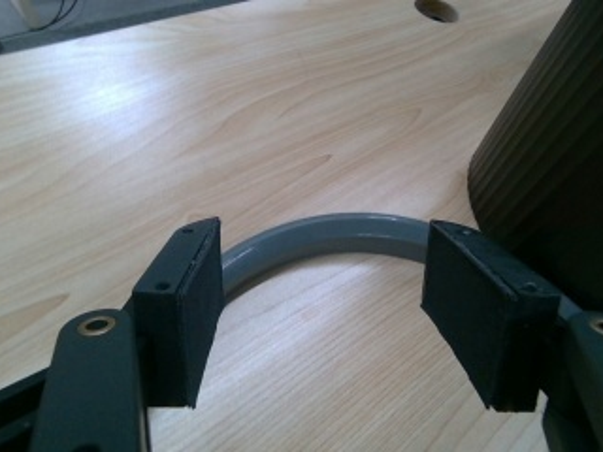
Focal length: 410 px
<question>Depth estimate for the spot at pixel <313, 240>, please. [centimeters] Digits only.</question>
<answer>21.6</answer>
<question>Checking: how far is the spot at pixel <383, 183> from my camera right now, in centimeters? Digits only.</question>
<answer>27.0</answer>
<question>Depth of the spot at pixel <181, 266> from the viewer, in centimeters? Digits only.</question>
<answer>7.7</answer>
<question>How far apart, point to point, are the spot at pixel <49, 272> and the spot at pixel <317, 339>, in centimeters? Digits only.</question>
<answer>13.5</answer>
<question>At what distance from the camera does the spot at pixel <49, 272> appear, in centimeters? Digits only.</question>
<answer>19.4</answer>
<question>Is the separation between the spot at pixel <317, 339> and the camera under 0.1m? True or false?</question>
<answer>False</answer>
